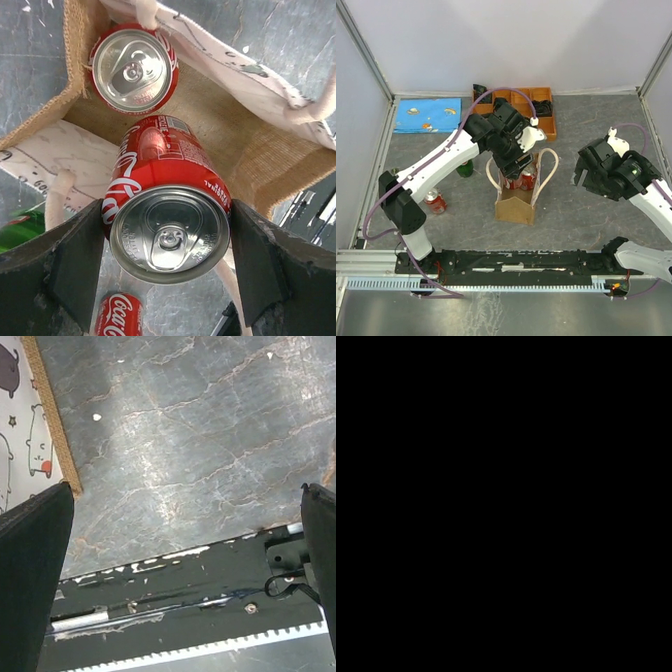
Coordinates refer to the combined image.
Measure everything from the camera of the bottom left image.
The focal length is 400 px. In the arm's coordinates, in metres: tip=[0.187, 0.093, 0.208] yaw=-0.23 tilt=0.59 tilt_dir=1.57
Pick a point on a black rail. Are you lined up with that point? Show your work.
Black rail: pixel (170, 601)
Where the gripper would land: (223, 400)
Error right in the picture ≈ -0.049 m
Error up in the picture ≈ -0.211 m
Picture right, in the arm's axes = (cos(yaw), sin(yaw)) = (cos(-0.23), sin(-0.23)) = (0.974, -0.228)
Picture up, in the arm's axes = (-sin(yaw), cos(yaw)) = (0.228, 0.974)
Move = error right * picture right + error up * picture up = -0.049 * (0.974, -0.228) + (-0.211) * (0.228, 0.974) = (-0.096, -0.194) m
Target = tip + move = (0.187, 0.093) + (-0.096, -0.194) = (0.091, -0.101) m
Length of the move = sqrt((-0.096)^2 + (-0.194)^2) = 0.216 m
Lined up (within 0.02 m)? 0.216 >= 0.02, so no
